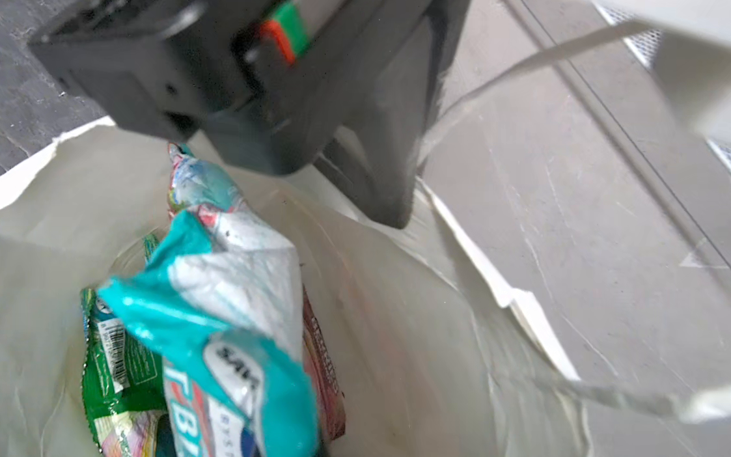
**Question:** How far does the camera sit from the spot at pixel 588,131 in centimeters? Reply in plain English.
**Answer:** Close to 49.3cm.

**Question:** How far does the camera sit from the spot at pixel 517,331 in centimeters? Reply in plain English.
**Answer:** Close to 14.3cm.

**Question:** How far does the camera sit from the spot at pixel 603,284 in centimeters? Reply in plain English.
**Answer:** Close to 53.2cm.

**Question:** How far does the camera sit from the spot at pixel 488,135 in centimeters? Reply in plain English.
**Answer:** Close to 55.5cm.

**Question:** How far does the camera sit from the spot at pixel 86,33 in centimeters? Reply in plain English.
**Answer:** Close to 5.8cm.

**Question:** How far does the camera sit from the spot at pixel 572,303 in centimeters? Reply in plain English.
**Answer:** Close to 55.8cm.

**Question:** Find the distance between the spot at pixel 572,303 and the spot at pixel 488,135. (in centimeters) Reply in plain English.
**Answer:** Approximately 20.4cm.

